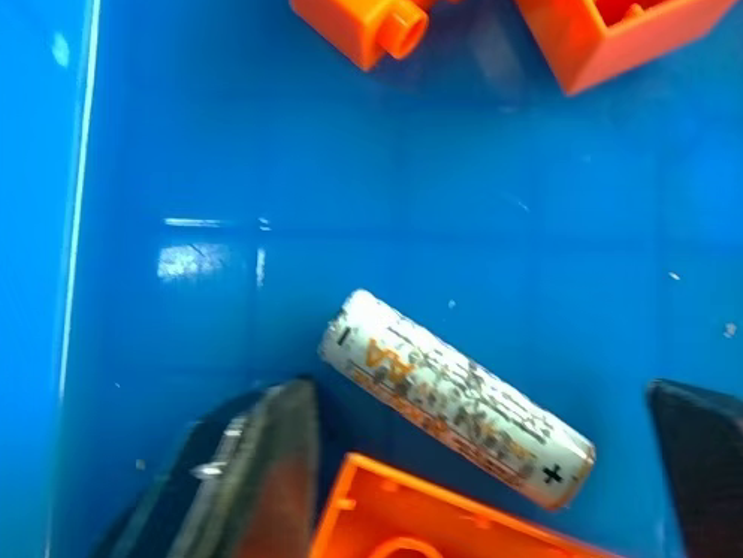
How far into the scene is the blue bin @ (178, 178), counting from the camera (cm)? 10.2 cm
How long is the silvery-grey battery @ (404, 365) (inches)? 1.8 in
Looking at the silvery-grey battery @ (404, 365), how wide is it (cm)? 1.3 cm
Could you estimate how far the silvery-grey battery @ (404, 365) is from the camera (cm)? 9.2 cm
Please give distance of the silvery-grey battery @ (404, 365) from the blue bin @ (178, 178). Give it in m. 0.052 m
